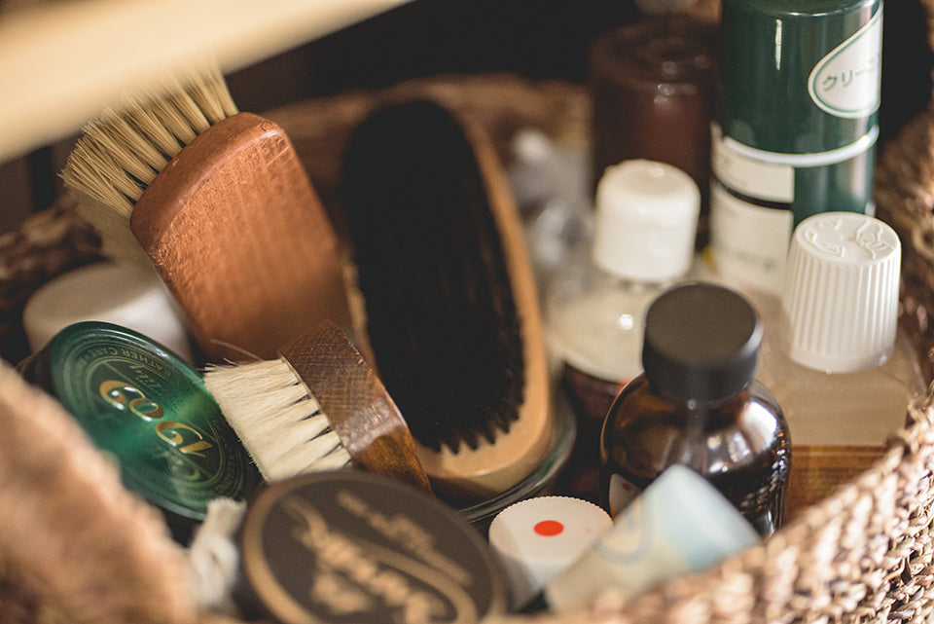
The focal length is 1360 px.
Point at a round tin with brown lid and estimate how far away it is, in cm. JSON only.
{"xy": [362, 554], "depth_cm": 36.5}
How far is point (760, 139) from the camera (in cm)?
46.2
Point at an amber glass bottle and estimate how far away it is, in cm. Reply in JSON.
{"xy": [700, 407], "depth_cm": 39.5}
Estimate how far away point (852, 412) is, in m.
0.456
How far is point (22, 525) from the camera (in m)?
0.327
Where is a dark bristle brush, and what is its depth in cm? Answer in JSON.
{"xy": [446, 296], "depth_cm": 49.9}
